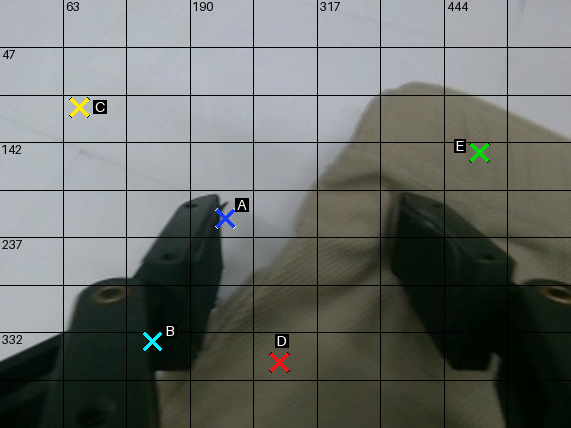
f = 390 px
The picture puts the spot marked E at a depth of 0.111 m.
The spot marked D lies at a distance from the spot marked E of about 0.079 m.
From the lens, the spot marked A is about 0.120 m away.
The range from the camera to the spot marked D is 0.087 m.
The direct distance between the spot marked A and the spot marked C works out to 0.074 m.
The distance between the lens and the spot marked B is 0.064 m.
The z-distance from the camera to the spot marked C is 0.142 m.
